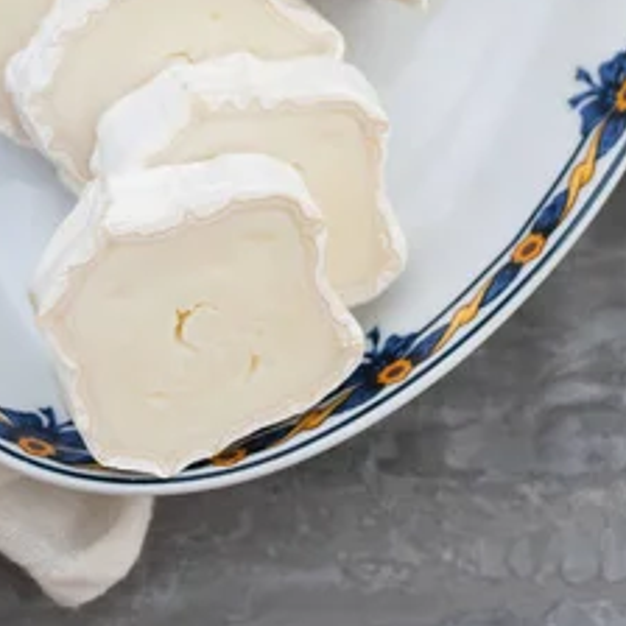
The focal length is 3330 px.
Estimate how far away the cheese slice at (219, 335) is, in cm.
57.6
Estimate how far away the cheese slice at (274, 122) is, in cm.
58.0
